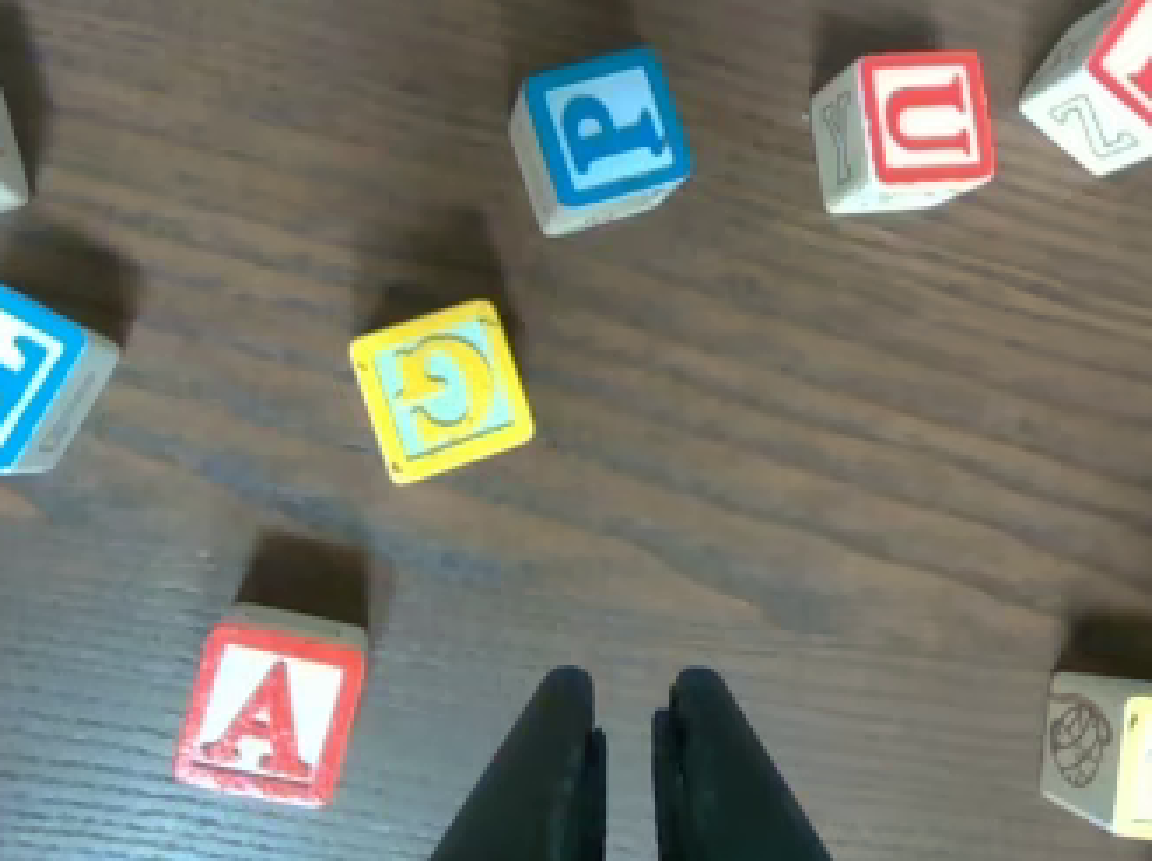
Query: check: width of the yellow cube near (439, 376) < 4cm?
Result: Yes
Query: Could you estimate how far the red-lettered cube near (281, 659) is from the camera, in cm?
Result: 21.4cm
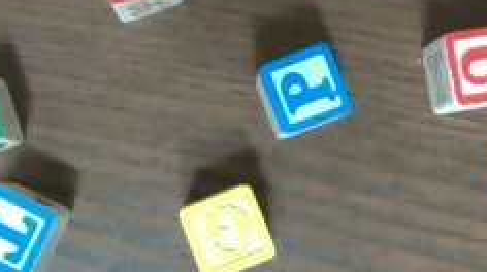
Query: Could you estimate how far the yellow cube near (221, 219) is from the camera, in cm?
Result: 26.2cm
